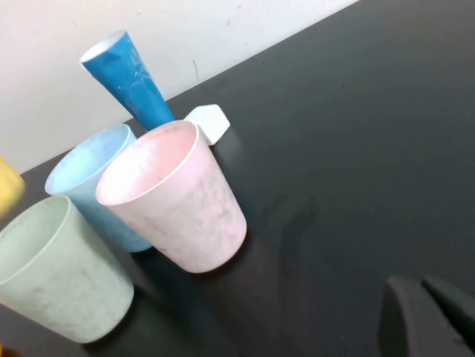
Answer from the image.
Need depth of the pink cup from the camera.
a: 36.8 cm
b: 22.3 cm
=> b
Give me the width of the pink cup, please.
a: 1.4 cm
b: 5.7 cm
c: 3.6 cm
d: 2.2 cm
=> b
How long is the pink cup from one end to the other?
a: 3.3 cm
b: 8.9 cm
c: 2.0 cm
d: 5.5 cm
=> b
